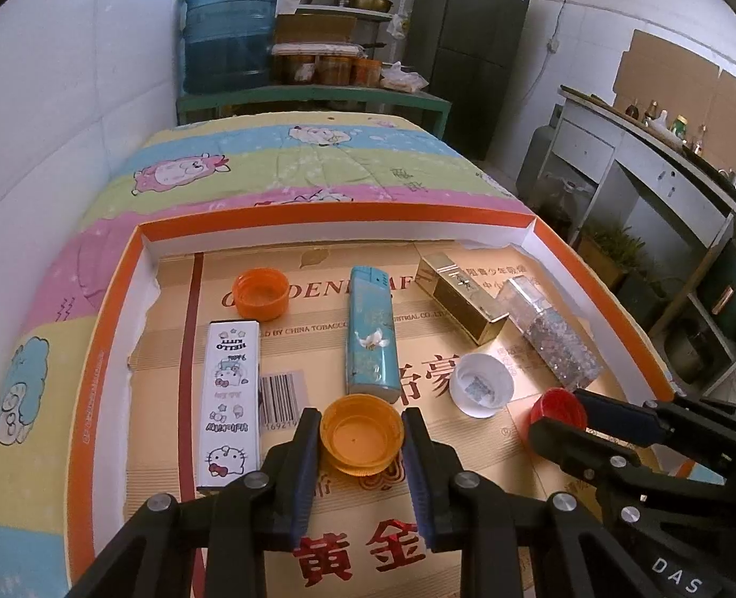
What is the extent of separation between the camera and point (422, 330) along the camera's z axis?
171 mm

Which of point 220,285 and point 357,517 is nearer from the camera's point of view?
point 357,517

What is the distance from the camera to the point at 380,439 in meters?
0.11

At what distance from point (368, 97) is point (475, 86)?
132.3 cm

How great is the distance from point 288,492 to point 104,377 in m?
0.10

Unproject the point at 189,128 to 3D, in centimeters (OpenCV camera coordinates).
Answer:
(-30.2, -30.3, 44.8)

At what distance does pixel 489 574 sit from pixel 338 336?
5.08 inches

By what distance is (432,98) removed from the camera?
2.923ft

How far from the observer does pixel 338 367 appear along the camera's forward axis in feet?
0.48

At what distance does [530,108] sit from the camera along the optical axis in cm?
169.0

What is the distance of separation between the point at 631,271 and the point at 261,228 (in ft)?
4.13

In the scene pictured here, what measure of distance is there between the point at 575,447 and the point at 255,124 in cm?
55.2

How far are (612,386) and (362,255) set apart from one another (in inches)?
7.45

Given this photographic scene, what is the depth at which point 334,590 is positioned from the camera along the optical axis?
0.08 m

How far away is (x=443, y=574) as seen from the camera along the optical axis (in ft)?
0.28

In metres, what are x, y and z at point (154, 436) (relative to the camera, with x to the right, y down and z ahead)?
(-0.090, 0.055, 0.107)

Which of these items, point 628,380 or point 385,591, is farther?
point 628,380

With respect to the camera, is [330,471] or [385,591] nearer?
[385,591]

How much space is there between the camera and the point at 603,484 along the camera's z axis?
3.09 inches

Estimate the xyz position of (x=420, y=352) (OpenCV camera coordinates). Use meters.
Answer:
(0.026, 0.027, 0.160)

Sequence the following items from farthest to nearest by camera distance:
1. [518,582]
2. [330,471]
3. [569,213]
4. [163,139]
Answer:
[569,213]
[163,139]
[330,471]
[518,582]

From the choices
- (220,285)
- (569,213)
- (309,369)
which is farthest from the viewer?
(569,213)

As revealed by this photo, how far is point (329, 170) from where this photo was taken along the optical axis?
1.049 feet
